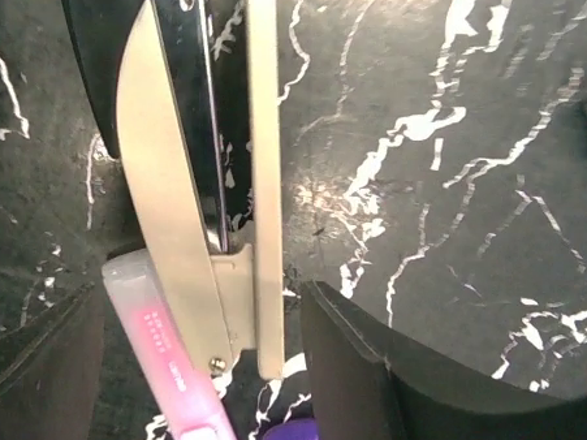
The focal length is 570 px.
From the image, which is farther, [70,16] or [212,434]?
[212,434]

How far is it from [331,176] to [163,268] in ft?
0.224

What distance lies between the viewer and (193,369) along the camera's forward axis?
0.685ft

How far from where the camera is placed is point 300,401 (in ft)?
0.783

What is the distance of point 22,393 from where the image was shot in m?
0.078

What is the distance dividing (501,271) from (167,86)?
0.480ft

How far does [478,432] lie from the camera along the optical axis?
55 mm

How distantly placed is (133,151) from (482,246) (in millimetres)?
135

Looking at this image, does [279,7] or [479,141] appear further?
[479,141]

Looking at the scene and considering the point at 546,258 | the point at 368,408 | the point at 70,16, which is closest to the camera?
the point at 368,408

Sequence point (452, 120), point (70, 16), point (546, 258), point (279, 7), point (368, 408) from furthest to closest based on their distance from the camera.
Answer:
point (546, 258) → point (452, 120) → point (279, 7) → point (70, 16) → point (368, 408)

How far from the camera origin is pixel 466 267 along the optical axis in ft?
0.742

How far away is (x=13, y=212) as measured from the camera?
0.630ft

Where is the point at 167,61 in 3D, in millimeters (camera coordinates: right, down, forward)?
(-36, -45, 158)

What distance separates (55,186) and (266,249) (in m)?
0.080

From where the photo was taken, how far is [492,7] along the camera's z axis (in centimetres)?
19.2

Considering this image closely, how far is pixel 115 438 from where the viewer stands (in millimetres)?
233

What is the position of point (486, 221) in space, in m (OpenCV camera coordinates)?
(0.070, 0.001, 0.220)

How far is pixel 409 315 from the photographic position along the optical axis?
0.758ft

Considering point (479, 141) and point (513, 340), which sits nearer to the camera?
point (479, 141)

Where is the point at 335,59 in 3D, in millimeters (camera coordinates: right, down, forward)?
(13, -53, 191)

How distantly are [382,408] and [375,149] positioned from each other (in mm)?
133

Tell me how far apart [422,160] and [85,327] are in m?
0.134
